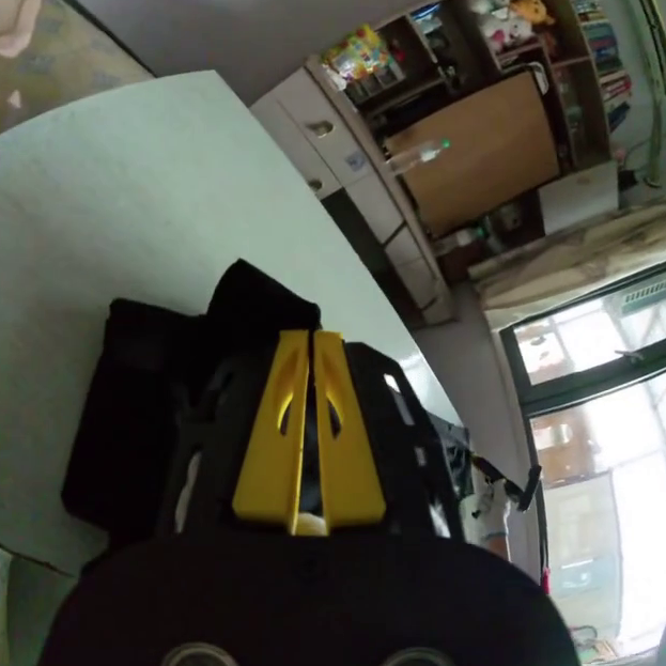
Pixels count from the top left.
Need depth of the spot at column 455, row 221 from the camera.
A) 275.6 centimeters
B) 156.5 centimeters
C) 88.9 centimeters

B

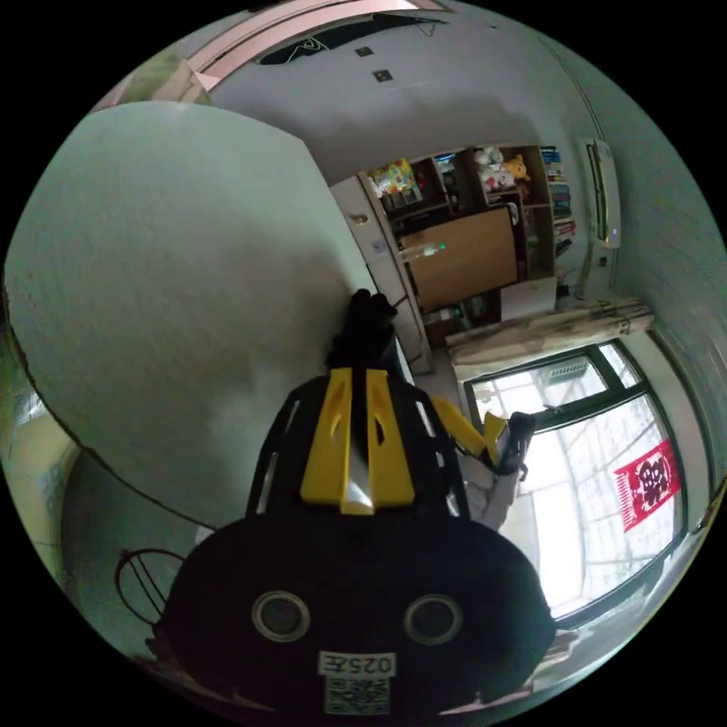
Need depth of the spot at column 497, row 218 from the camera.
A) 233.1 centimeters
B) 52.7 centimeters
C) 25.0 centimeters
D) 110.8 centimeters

D

